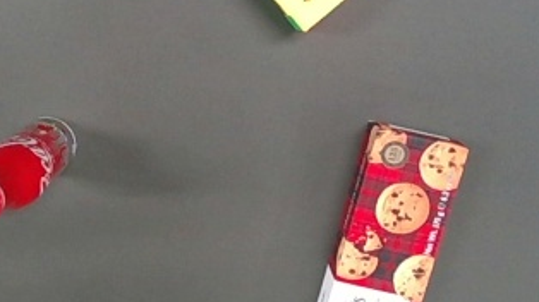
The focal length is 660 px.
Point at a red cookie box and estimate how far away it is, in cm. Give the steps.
Position in the image: (383, 259)
Endpoints: (339, 242), (432, 269)
Apparent size = √((432 - 339)² + (269 - 242)²) = 97 px
Actual size ≈ 8.8 cm
Depth = focal length × actual size / apparent size = 660 × 8.8 / 97 = 59.9 cm
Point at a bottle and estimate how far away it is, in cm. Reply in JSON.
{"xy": [18, 170], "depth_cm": 48.7}
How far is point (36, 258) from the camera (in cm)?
63.5
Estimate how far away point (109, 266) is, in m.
0.637
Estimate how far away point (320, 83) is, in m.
0.607
